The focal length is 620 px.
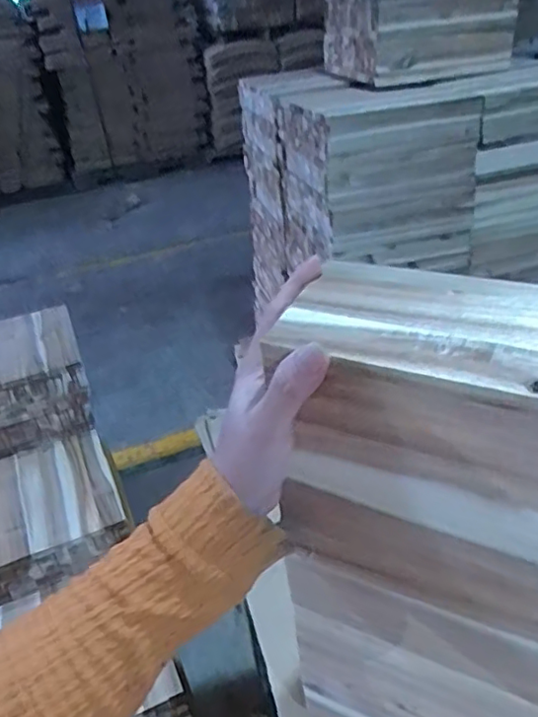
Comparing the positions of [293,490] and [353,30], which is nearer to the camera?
[293,490]

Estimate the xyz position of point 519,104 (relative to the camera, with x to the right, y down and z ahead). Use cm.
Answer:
(55.4, -56.3, 138.0)

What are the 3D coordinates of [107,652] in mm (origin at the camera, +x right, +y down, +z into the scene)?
(-88, 161, 334)

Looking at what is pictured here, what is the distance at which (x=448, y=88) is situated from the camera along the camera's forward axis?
5.209 ft

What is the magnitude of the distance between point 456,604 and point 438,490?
0.087 m

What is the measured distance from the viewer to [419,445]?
0.313m

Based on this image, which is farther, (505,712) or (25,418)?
(25,418)

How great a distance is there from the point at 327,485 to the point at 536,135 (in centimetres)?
132.4

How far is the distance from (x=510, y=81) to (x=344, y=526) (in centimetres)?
156.0

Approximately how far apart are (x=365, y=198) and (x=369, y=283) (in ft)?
3.636

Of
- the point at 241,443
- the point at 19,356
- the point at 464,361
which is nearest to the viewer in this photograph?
the point at 464,361

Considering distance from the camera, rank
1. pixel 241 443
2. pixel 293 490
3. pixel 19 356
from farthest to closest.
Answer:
pixel 19 356
pixel 293 490
pixel 241 443

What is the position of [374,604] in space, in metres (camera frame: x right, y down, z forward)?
(0.068, 0.160, 0.403)

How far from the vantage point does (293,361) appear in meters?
0.307

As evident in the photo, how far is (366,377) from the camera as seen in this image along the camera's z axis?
302 millimetres

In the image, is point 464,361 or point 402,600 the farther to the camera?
point 402,600

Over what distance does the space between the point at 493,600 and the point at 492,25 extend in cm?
156.7

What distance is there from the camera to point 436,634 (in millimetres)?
387

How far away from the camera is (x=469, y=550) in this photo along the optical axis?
338 mm

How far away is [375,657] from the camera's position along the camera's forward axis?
1.469ft

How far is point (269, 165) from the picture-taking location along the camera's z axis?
1.837 meters

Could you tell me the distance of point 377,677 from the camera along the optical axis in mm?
461

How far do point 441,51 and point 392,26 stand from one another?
0.513 ft
